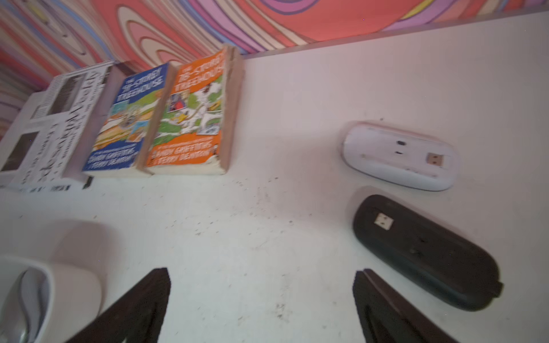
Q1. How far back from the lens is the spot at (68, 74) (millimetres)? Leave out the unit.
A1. 429

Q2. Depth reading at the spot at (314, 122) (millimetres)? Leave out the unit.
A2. 277

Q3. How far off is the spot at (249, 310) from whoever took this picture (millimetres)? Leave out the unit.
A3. 210

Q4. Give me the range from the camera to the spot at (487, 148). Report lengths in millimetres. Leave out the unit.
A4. 210

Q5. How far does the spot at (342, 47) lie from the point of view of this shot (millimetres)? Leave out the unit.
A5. 316

